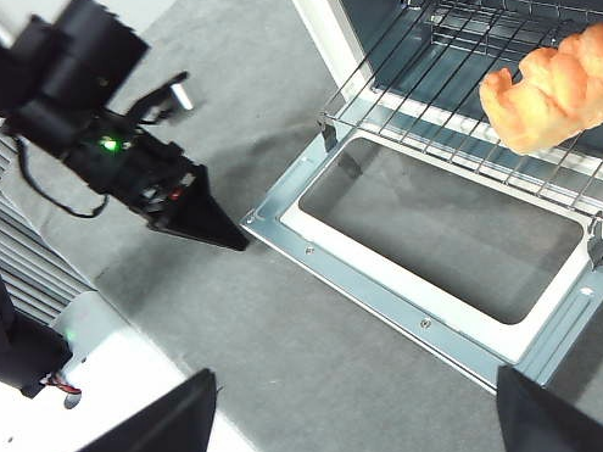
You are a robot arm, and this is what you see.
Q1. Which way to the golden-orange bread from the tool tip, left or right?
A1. right

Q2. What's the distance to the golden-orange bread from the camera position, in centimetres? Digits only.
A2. 31.9

